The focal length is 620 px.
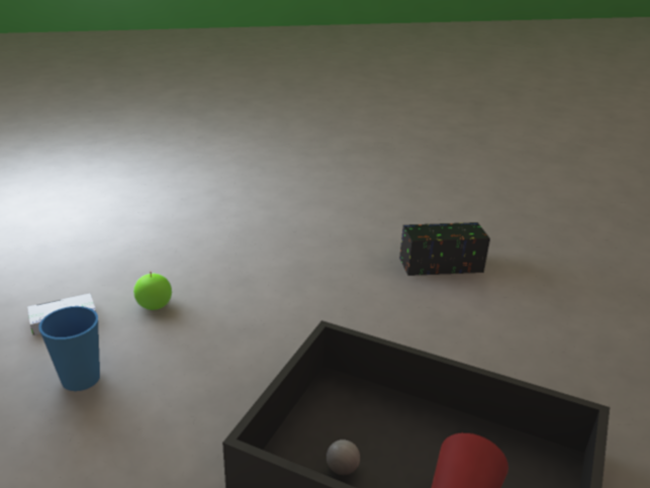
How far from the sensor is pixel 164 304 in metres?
1.008

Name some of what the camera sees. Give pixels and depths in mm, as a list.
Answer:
- box [444,249]: 1127 mm
- cup [466,482]: 646 mm
- ball [343,457]: 714 mm

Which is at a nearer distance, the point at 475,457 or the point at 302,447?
the point at 475,457

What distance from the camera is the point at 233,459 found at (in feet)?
2.236

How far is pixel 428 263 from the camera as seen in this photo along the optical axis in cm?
113.7

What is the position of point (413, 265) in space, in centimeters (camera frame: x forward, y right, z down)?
(113.5, 16.1, 3.9)

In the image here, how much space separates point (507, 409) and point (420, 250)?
1.254 feet

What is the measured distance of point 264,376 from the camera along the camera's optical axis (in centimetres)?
88.7

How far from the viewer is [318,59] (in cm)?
268.9

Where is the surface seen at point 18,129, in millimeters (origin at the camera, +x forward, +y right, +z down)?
(1788, -893, -333)

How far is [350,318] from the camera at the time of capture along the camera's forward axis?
1.020 metres

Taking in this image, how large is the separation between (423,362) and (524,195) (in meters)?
0.784

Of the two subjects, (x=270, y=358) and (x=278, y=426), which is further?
(x=270, y=358)

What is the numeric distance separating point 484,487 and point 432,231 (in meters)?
0.566

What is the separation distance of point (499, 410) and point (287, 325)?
0.352 metres

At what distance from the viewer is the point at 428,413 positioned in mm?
831

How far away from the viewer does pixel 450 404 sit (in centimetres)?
83.9

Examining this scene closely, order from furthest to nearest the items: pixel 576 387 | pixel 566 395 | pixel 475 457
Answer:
1. pixel 576 387
2. pixel 566 395
3. pixel 475 457
